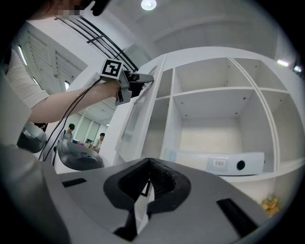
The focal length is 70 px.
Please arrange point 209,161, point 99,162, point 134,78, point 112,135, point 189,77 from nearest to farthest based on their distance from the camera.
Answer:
point 209,161
point 134,78
point 189,77
point 99,162
point 112,135

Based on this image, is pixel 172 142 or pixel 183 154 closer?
pixel 183 154

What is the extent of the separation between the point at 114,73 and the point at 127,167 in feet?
0.835

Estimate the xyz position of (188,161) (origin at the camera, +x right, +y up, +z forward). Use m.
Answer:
(0.107, -0.113, 0.183)

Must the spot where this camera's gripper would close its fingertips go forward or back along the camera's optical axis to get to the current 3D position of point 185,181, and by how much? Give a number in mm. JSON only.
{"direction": "back", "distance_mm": 57}

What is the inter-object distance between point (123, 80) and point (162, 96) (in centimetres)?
59.5

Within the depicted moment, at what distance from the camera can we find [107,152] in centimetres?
88.9

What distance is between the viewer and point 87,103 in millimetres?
201

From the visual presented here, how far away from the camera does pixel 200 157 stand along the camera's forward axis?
16.9cm

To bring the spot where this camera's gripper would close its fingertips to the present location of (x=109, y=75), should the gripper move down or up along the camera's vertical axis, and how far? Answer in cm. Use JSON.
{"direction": "up", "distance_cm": 20.2}

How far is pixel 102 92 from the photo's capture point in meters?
0.210

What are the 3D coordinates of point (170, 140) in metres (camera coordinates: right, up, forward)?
(0.070, -0.069, 0.276)

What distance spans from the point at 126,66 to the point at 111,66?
7.882 feet

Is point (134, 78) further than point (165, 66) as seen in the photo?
No

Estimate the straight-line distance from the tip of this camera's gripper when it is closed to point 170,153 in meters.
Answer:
0.144

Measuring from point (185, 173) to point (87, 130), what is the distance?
22.039 ft

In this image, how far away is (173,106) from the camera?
0.322 m

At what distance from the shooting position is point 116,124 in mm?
1067

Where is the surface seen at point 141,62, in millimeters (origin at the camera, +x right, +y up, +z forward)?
(-505, 2885, 2884)

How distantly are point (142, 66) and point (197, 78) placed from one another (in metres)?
2.284

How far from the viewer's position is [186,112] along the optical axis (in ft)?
1.341

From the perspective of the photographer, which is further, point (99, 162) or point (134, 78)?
point (99, 162)

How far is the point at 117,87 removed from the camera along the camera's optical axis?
0.749 feet

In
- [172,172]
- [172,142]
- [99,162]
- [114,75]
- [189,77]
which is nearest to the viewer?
[172,172]

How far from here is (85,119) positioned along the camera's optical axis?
4.367m

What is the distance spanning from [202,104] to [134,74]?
342 mm

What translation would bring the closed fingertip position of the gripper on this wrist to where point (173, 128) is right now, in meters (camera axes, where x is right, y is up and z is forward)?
(0.104, 0.025, 0.210)
